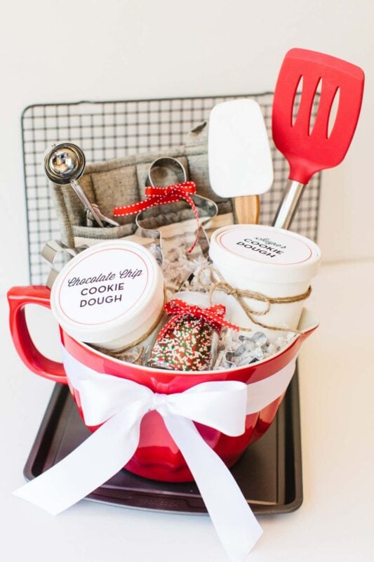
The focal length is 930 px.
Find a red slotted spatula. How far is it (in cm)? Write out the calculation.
Position in the image: (302, 128)
Edge pixels: (288, 227), (327, 55)
Size in pixels = √((327 − 288)² + (227 − 55)²) = 176 px
Physical size ≈ 17.8 cm
Depth = focal length × physical size ÷ size in pixels = 930 × 17.8 ÷ 176 = 94.1 cm
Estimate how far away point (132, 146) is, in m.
1.130
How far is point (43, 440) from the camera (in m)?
0.900
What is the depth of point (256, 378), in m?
0.790
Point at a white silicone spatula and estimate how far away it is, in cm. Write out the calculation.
Position in the image: (240, 157)
Edge pixels: (233, 100), (247, 223)
Size in pixels = √((247 − 233)² + (223 − 100)²) = 124 px
Physical size ≈ 12.5 cm
Depth = focal length × physical size ÷ size in pixels = 930 × 12.5 ÷ 124 = 93.8 cm
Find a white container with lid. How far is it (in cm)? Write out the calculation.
Position in the image: (109, 295)
Edge pixels: (57, 319), (160, 271)
Size in pixels = √((160 − 57)² + (319 − 271)²) = 114 px
Physical size ≈ 9.7 cm
Depth = focal length × physical size ÷ size in pixels = 930 × 9.7 ÷ 114 = 79.1 cm
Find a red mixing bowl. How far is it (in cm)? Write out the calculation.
Position in the image: (157, 380)
Edge pixels: (14, 342), (266, 426)
Size in pixels = √((266 − 14)² + (426 − 342)²) = 266 px
Physical size ≈ 23.4 cm
Depth = focal length × physical size ÷ size in pixels = 930 × 23.4 ÷ 266 = 81.8 cm
